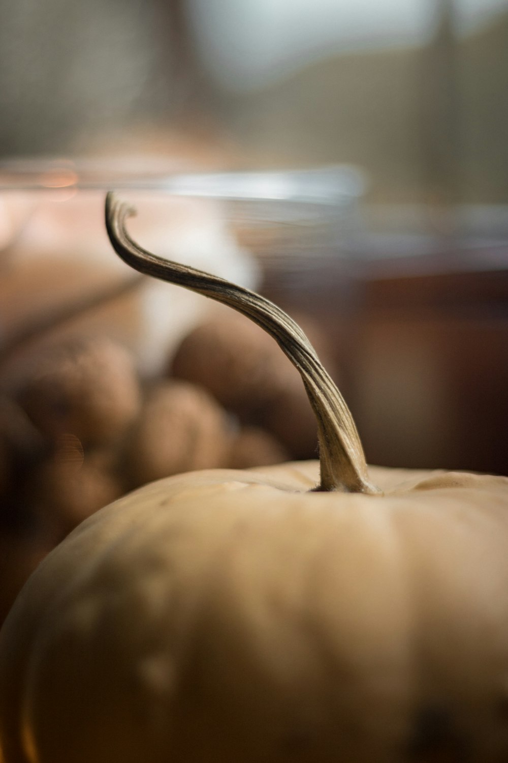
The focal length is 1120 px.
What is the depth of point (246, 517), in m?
0.18
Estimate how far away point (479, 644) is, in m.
0.17
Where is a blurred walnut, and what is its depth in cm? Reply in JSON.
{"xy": [253, 377], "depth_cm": 25.2}
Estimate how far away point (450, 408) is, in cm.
28.7
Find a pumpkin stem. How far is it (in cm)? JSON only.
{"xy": [284, 333], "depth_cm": 19.5}
